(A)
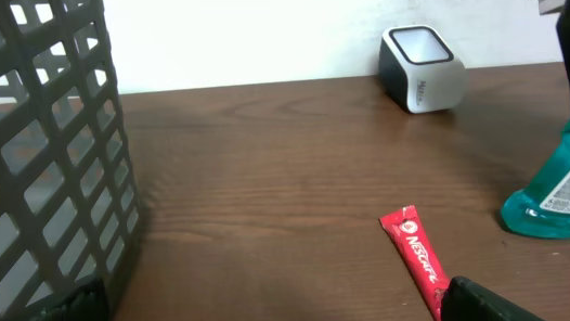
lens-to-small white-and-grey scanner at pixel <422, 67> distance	18 inches
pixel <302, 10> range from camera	21 inches
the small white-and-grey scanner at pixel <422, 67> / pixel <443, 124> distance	3 inches
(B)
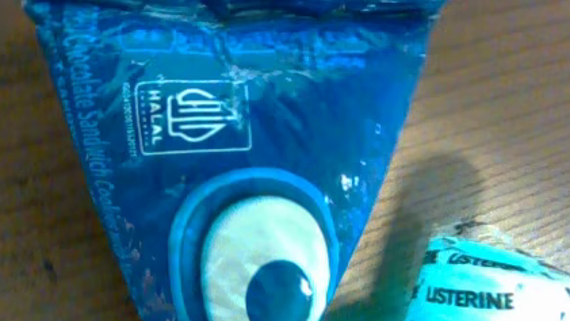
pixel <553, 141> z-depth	6 inches
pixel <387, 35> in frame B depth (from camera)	3 inches
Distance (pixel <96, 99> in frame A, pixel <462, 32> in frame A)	23 inches
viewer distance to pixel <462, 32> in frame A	23 inches
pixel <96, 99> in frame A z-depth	8 inches
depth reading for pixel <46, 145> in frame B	3 inches
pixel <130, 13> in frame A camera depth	20 inches
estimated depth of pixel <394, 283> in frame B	5 inches
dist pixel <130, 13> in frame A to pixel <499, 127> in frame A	21 inches
